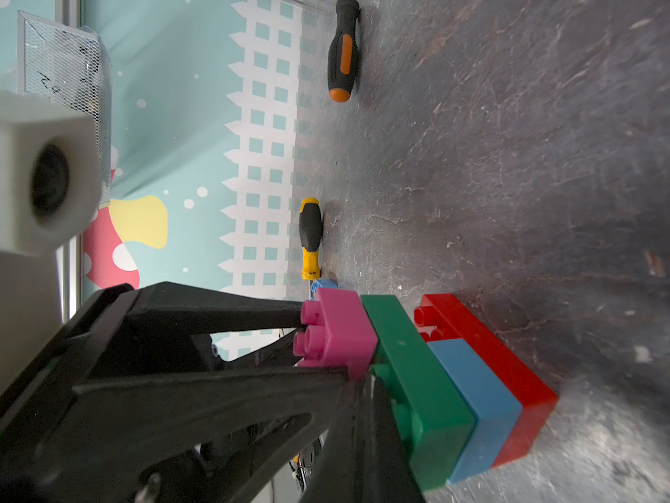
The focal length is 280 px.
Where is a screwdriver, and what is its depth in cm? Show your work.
Location: (311, 224)
Edge pixels: (310, 198), (310, 279)
Apparent size = 279 - 198 = 81 px
Actual size ≈ 10.6 cm
Distance = focal length × actual size / apparent size = 280 × 10.6 / 81 = 36.6 cm
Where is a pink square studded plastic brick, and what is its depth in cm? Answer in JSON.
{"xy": [338, 339], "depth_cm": 10.3}
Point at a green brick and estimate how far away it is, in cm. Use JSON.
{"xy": [434, 416], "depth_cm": 8.1}
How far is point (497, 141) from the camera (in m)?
0.13
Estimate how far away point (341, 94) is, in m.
0.29
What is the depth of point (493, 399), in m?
0.09
